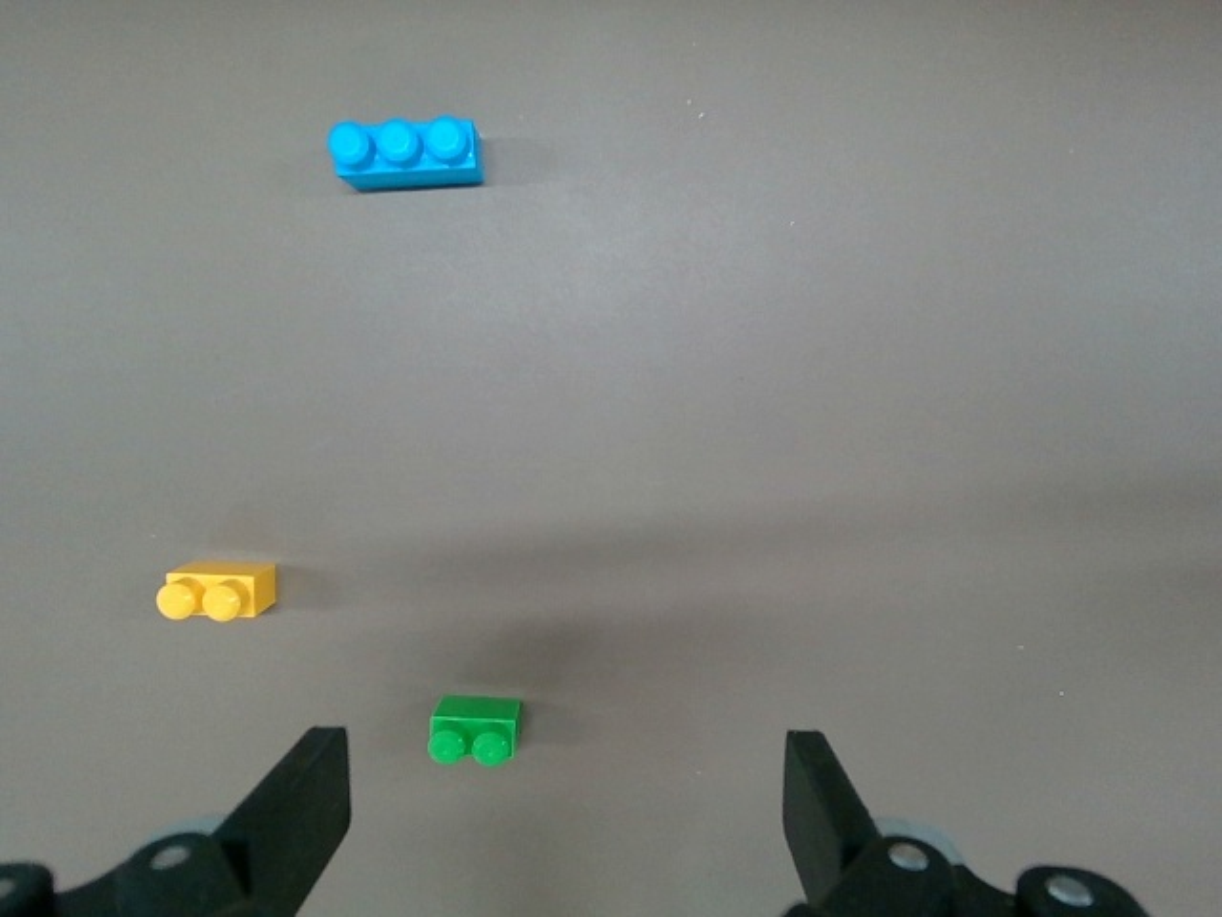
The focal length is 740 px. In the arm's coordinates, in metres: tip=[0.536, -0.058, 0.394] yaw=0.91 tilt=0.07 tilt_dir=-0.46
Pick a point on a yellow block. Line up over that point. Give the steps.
Yellow block: pixel (226, 591)
Spot straight below the gripper: (596, 466)
Error right in the picture ≈ -0.261 m
Error up in the picture ≈ -0.073 m
Picture right, in the arm's axes = (cos(yaw), sin(yaw)) = (cos(0.91), sin(0.91)) = (0.614, 0.790)
Picture up, in the arm's axes = (-sin(yaw), cos(yaw)) = (-0.790, 0.614)
Move = error right * picture right + error up * picture up = -0.261 * (0.614, 0.790) + (-0.073) * (-0.790, 0.614) = (-0.103, -0.251) m
Goal = tip + move = (0.536, -0.058) + (-0.103, -0.251) = (0.433, -0.309) m
Length of the move = sqrt((-0.103)^2 + (-0.251)^2) = 0.271 m
Lined up before the move (within 0.02 m)? 0.271 >= 0.02, so no
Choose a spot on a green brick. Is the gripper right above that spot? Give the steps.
Green brick: pixel (482, 726)
Spot straight below the gripper: (596, 466)
Error right in the picture ≈ -0.088 m
Error up in the picture ≈ -0.184 m
Picture right, in the arm's axes = (cos(yaw), sin(yaw)) = (cos(0.91), sin(0.91)) = (0.614, 0.790)
Picture up, in the arm's axes = (-sin(yaw), cos(yaw)) = (-0.790, 0.614)
Move = error right * picture right + error up * picture up = -0.088 * (0.614, 0.790) + (-0.184) * (-0.790, 0.614) = (0.091, -0.182) m
Goal = tip + move = (0.536, -0.058) + (0.091, -0.182) = (0.627, -0.240) m
Length of the move = sqrt(0.091^2 + (-0.182)^2) = 0.203 m
Lined up (within 0.02 m)? 0.203 >= 0.02, so no
